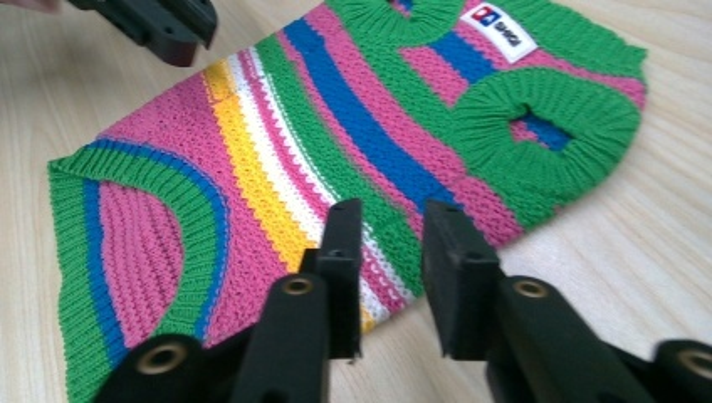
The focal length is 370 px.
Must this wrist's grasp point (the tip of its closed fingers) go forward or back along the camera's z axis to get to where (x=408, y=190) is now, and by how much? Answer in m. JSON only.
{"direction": "forward", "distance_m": 0.032}

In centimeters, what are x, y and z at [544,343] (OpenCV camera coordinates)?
(2.8, 2.1, 5.4)

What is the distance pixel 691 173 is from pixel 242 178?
0.582 feet

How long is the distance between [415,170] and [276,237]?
63 mm

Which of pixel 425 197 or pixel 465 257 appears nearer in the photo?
pixel 465 257

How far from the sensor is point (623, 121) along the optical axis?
13.1 cm

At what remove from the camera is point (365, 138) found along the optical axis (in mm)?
158

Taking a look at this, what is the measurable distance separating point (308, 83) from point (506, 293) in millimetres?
145

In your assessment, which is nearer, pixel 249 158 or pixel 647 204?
pixel 647 204

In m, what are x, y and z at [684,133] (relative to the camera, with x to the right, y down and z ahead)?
(0.126, -0.026, 0.139)

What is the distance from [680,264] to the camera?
12.2 centimetres

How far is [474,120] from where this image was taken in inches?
5.93

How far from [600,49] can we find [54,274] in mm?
269

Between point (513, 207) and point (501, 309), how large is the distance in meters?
0.07

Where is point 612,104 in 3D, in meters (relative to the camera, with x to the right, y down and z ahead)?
(0.097, -0.036, 0.136)

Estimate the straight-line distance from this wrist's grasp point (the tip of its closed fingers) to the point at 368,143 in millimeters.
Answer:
55

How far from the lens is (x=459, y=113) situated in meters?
0.15

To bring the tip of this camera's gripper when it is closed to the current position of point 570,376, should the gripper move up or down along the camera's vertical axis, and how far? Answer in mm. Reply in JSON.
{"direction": "down", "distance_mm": 17}

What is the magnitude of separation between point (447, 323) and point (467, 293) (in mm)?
11

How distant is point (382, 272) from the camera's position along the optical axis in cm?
13.4

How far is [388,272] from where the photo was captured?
0.13 meters

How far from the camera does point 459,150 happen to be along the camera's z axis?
14.6 centimetres

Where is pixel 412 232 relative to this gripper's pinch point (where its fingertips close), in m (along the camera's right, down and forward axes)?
(0.012, 0.005, 0.025)

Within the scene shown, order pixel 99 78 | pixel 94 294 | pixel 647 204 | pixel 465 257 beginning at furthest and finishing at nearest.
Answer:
pixel 99 78, pixel 94 294, pixel 647 204, pixel 465 257

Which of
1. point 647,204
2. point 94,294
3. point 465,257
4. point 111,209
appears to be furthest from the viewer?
point 111,209

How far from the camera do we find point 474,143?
146mm
